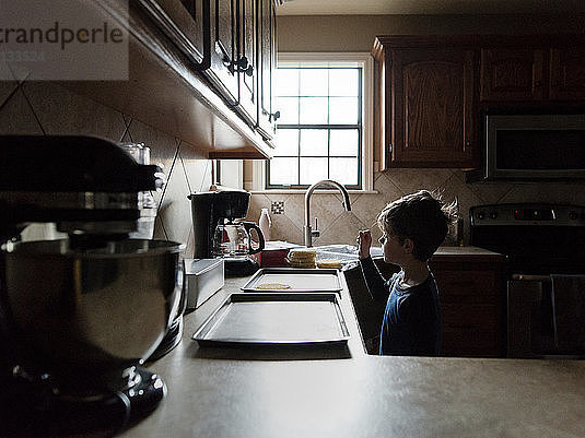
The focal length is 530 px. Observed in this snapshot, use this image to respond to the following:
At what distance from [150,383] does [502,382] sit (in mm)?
498

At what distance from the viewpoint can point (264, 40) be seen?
6.04ft

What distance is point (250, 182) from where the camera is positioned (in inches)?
153

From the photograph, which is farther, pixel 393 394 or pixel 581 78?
pixel 581 78

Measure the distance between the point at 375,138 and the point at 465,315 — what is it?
1449 mm

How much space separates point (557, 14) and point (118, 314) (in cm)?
407

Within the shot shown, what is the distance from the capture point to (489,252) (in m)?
3.10

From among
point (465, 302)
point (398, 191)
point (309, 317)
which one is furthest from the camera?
point (398, 191)

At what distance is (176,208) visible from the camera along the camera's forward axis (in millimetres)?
1887

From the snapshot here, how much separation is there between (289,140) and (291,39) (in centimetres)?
71

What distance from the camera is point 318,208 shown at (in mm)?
3815

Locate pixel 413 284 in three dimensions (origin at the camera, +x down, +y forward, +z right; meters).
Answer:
(0.23, 1.88, 0.43)

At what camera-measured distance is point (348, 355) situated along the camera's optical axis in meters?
0.93

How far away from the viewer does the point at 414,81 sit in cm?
335

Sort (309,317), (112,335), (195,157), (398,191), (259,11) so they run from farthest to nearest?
(398,191) → (195,157) → (259,11) → (309,317) → (112,335)

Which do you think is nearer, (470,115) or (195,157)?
(195,157)

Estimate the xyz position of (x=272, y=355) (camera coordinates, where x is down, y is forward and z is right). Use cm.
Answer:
(24, 94, -3)

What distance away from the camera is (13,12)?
66 centimetres

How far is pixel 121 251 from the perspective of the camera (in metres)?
0.74

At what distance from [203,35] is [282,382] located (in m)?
0.62

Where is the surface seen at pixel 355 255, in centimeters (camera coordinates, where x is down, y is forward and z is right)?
(21, 306, 36)

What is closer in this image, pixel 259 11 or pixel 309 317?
pixel 309 317

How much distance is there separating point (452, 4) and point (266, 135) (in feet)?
7.30
